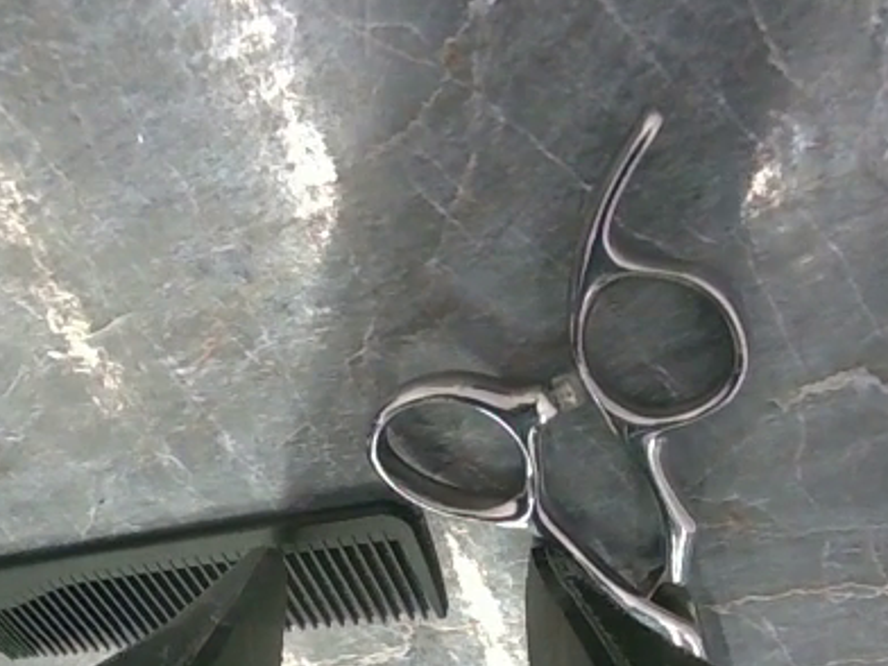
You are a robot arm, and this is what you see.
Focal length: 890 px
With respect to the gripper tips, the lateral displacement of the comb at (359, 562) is 8 mm left.
